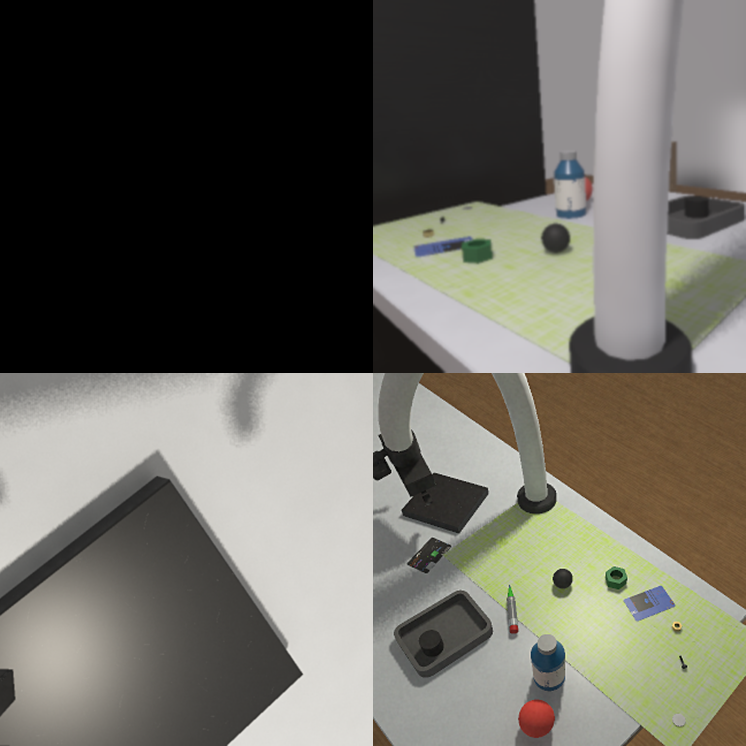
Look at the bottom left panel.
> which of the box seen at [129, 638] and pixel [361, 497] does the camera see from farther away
Pixel [361, 497]
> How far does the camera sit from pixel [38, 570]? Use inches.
~6.9 in
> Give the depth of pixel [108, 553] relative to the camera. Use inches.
~6.6 in
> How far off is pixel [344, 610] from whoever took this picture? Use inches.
~9.9 in
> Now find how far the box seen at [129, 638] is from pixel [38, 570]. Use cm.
~5.0 cm
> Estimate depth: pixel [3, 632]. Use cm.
~16.0 cm
